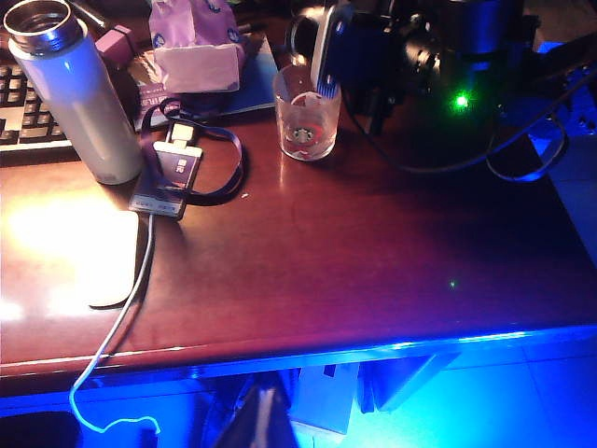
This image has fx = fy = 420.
For the fingers to line up with the white bottle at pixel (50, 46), the hand should shift eight inches left.
In the pointing direction, the distance still to close between the jaws and the white bottle is thirteen inches.
In the gripper's forward direction, the gap from the tips to the cup at pixel (305, 114) measures sixteen inches.
